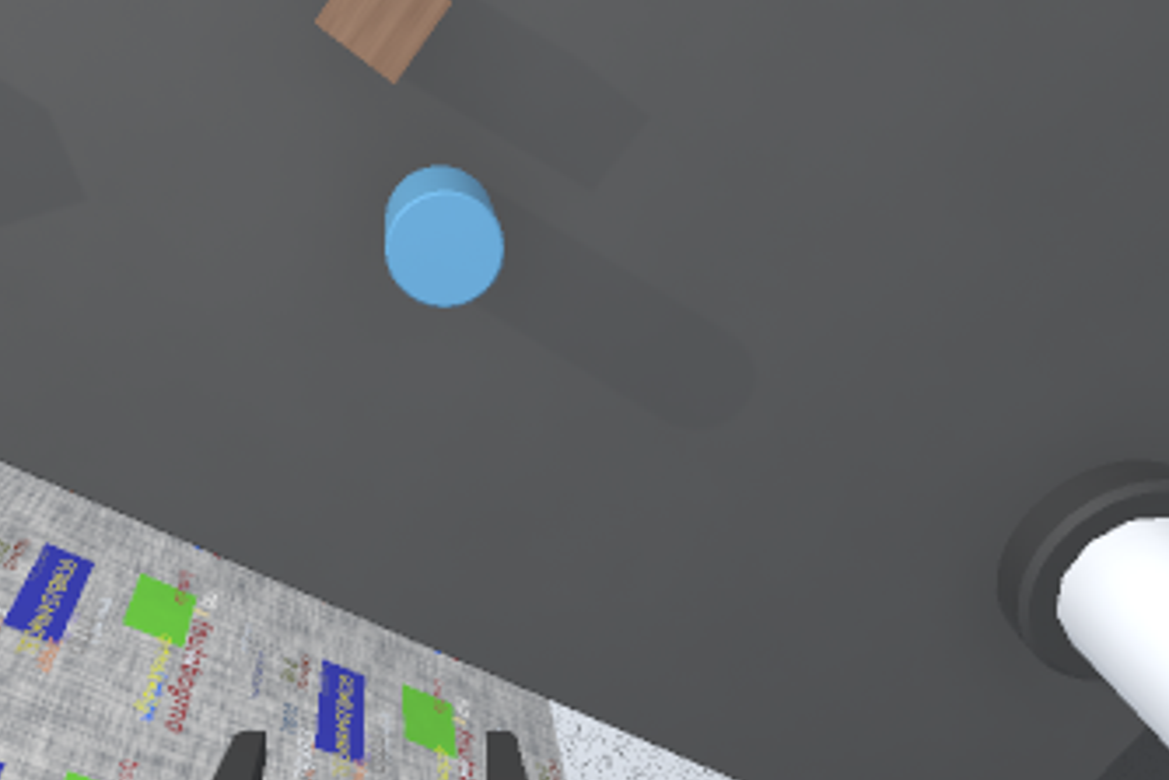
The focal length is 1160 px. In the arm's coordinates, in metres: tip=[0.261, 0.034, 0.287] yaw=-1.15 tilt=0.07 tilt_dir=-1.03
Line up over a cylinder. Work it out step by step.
Cylinder: at (442, 236)
Going straight down, the gripper lands at: (381, 195)
Gap right in the image: about 0.018 m
Gap up in the image: about -0.004 m
Image right, in the arm's axes = (cos(yaw), sin(yaw)) = (cos(-1.15), sin(-1.15)) = (0.408, -0.913)
Image up, in the arm's axes = (-sin(yaw), cos(yaw)) = (0.913, 0.408)
Move = gap right * image right + gap up * image up = 0.018 * (0.408, -0.913) + (-0.004) * (0.913, 0.408) = (0.004, -0.018) m
Goal = tip + move = (0.261, 0.034) + (0.004, -0.018) = (0.265, 0.016) m
Length of the move = sqrt(0.004^2 + (-0.018)^2) = 0.018 m
Lined up before moving (within 0.02 m)? 0.018 < 0.02, so yes
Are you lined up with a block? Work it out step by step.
Block: at (383, 8)
Going straight down, the gripper lands at: (381, 195)
Gap right in the image: about 0.001 m
Gap up in the image: about 0.060 m
Image right, in the arm's axes = (cos(yaw), sin(yaw)) = (cos(-1.15), sin(-1.15)) = (0.408, -0.913)
Image up, in the arm's axes = (-sin(yaw), cos(yaw)) = (0.913, 0.408)
Move = gap right * image right + gap up * image up = 0.001 * (0.408, -0.913) + 0.060 * (0.913, 0.408) = (0.055, 0.024) m
Goal = tip + move = (0.261, 0.034) + (0.055, 0.024) = (0.316, 0.058) m
Length of the move = sqrt(0.055^2 + 0.024^2) = 0.060 m
Lined up (within 0.02 m)? 0.060 >= 0.02, so no
